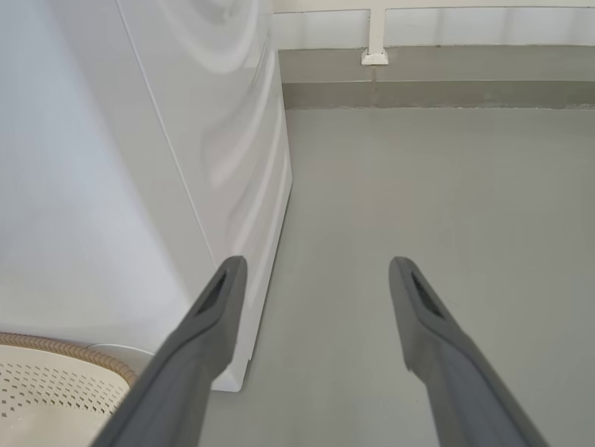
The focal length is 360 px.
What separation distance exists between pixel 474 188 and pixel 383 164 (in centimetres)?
19.8

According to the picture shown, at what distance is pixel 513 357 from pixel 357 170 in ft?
1.581

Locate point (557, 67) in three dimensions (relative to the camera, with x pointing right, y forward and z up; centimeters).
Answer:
(69.8, 94.9, 41.9)

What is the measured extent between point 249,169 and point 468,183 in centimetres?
50.8

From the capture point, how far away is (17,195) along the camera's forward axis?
0.762 feet

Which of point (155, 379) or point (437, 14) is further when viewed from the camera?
point (437, 14)

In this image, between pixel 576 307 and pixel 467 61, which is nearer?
pixel 576 307

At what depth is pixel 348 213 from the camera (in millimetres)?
707

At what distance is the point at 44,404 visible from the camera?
0.457 metres

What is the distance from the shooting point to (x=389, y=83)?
96.7 centimetres

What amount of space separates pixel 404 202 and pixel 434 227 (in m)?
0.085

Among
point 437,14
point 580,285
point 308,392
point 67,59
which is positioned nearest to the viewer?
point 67,59

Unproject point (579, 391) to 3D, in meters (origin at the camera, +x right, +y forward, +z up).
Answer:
(0.354, 0.423, -0.211)

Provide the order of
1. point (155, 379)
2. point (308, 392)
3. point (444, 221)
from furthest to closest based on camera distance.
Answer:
point (444, 221) → point (308, 392) → point (155, 379)

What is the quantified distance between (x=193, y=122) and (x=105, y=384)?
0.302m

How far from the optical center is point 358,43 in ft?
3.661

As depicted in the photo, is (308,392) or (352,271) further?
(352,271)

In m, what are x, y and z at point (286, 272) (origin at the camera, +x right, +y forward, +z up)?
(-0.019, 0.605, -0.084)

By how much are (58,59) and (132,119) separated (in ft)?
0.163

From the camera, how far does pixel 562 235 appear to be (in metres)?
0.616

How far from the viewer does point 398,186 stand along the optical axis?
29.72 inches

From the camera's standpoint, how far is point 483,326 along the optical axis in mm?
503

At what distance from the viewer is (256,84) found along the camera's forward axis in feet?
1.568
